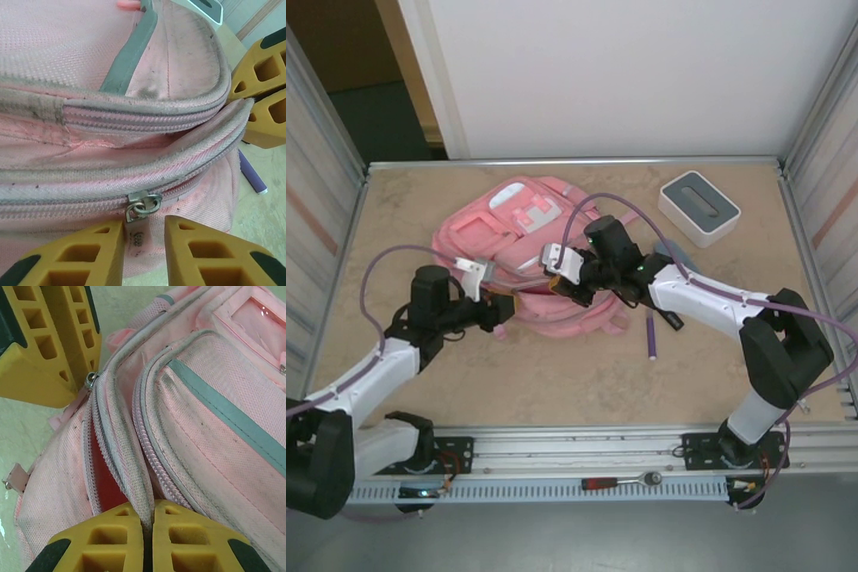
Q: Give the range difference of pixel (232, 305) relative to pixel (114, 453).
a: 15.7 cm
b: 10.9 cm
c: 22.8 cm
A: a: 15.7 cm
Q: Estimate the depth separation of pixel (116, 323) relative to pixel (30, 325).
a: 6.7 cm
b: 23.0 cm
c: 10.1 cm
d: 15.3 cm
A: b: 23.0 cm
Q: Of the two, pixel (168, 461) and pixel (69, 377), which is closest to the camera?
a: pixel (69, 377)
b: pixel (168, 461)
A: b: pixel (168, 461)
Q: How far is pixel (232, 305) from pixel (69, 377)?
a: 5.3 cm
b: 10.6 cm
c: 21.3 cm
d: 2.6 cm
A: c: 21.3 cm
